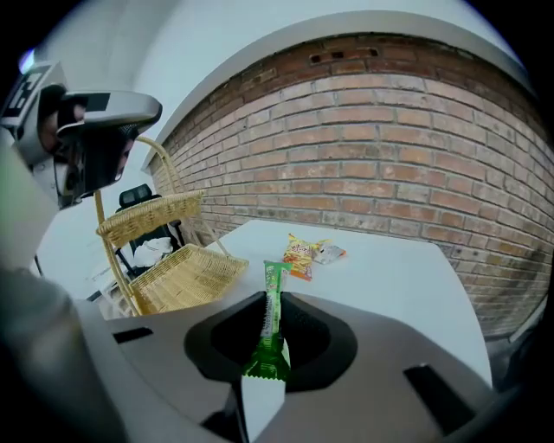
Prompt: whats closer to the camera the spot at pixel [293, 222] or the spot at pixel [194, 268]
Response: The spot at pixel [194, 268].

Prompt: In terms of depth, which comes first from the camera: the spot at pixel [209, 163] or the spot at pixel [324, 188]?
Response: The spot at pixel [324, 188].

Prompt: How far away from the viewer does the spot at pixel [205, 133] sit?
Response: About 606 millimeters.

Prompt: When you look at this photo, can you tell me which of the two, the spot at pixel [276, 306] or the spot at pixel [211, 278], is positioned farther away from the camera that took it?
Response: The spot at pixel [211, 278].

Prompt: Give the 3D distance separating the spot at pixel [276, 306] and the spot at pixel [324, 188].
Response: About 437 millimeters.

